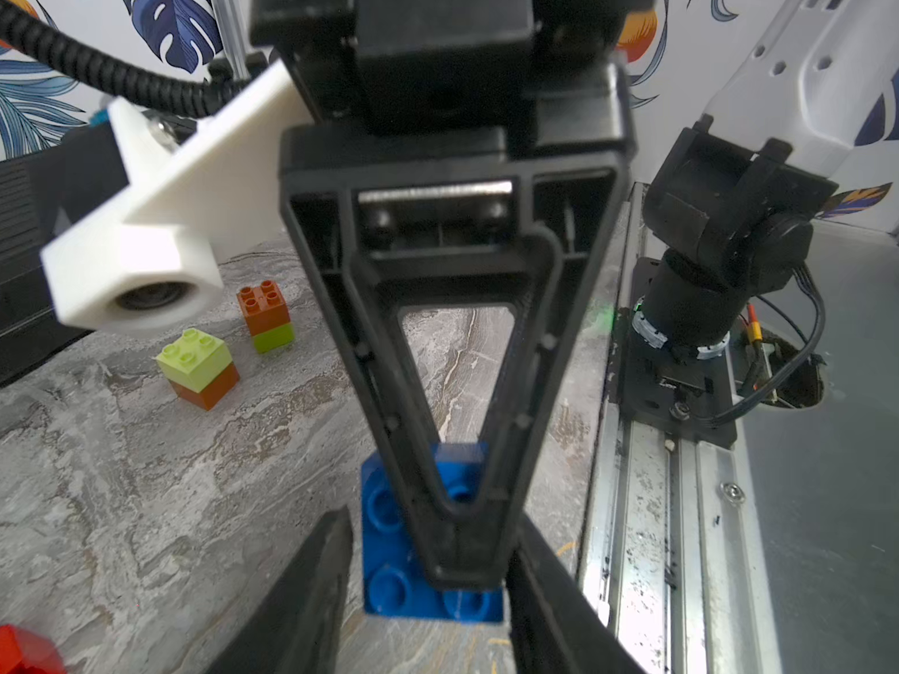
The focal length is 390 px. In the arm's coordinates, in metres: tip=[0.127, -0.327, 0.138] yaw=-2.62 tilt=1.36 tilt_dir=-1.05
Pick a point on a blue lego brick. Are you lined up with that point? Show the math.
Blue lego brick: at (395, 562)
Where the gripper would land if it went straight down: (421, 667)
Gap right in the image ≈ -0.007 m
Gap up in the image ≈ -0.008 m (as if seen from straight overhead; perspective puts the point's pixel above the landing spot)
Image right, in the arm's axes = (cos(yaw), sin(yaw)) = (cos(-2.62), sin(-2.62)) = (-0.867, -0.498)
Image up, in the arm's axes = (-sin(yaw), cos(yaw)) = (0.498, -0.867)
Move = gap right × image right + gap up × image up = -0.007 × (-0.867, -0.498) + (-0.008) × (0.498, -0.867) = (0.002, 0.010) m
New position = tip + move = (0.127, -0.327) + (0.002, 0.010) = (0.129, -0.317) m
Distance to move = √(0.002² + 0.010²) = 0.010 m
Lined up (within 0.02 m)? 0.010 < 0.02, so yes
